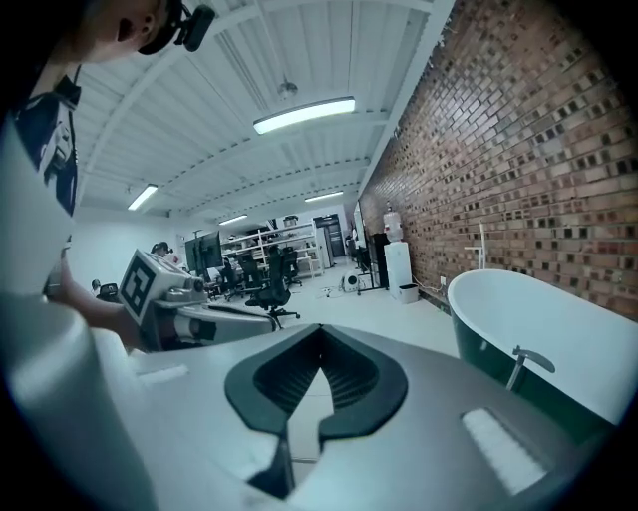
What depth would a depth sensor at the camera report for the point at (284, 211), in centimetres? Tell me briefly.
Relative to the camera, the point at (284, 211) sits at a depth of 457 centimeters.

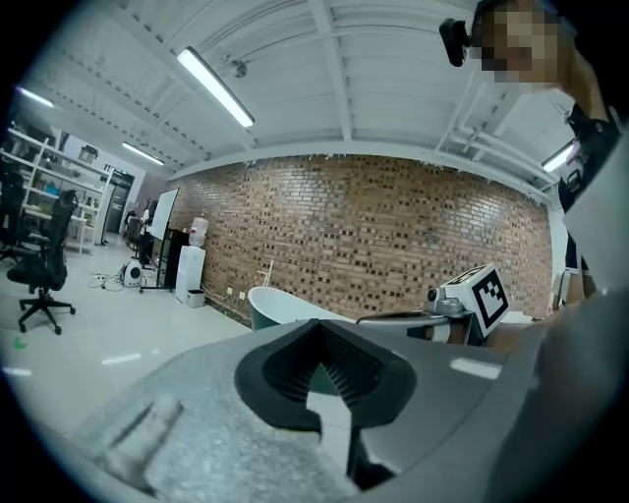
What depth would a depth sensor at the camera report for the point at (336, 112), in centimetres? Tell me briefly.
Relative to the camera, the point at (336, 112) sits at a depth of 150 centimeters.

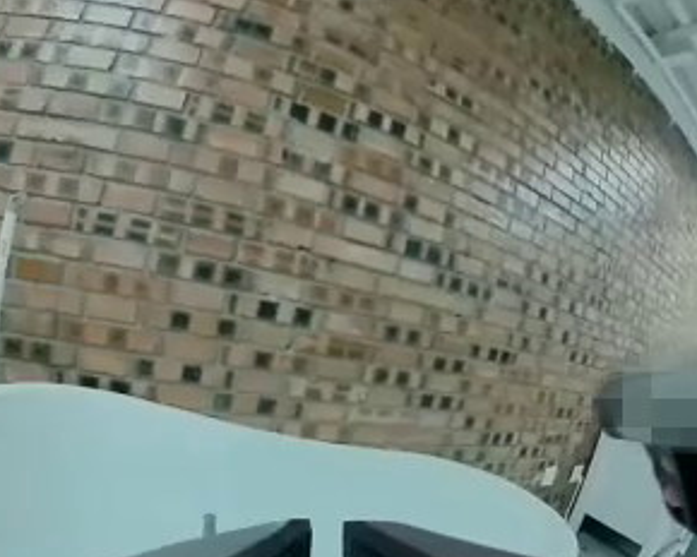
What depth would a depth sensor at the camera report for the point at (203, 334), in centimetres? Tell me briefly.
Relative to the camera, the point at (203, 334) sits at a depth of 78 centimeters.

